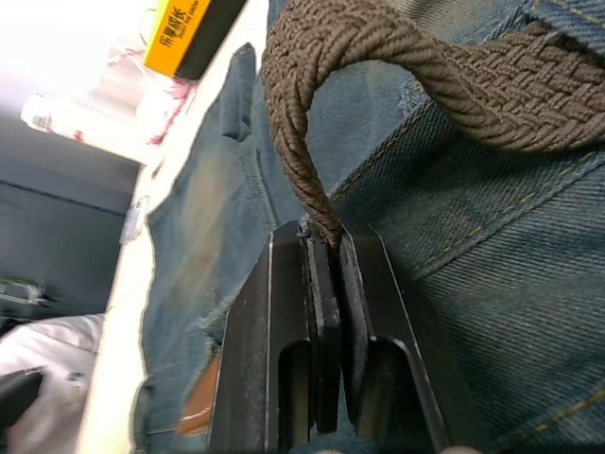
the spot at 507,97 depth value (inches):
3
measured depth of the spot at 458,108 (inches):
3
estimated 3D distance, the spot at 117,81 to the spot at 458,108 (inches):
30
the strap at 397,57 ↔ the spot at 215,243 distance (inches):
9
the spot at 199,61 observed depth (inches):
20
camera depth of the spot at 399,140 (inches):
4
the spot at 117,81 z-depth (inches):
27
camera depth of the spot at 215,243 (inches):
11
